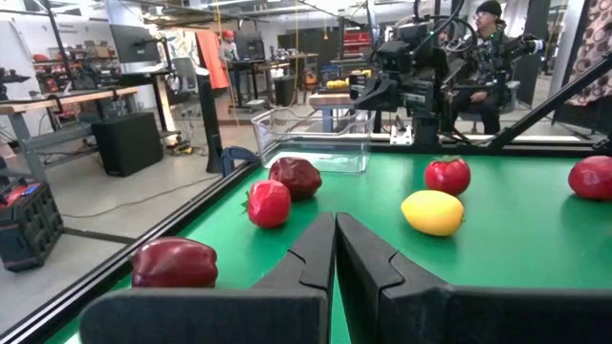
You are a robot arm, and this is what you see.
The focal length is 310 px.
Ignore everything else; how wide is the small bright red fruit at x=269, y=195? Best guess: 0.058 meters.
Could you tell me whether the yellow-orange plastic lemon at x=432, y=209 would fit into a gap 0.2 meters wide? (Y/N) Y
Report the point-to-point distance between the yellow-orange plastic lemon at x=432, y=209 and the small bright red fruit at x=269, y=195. The distance is about 0.211 meters.
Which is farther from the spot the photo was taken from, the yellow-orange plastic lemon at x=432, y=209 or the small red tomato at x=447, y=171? That's the small red tomato.
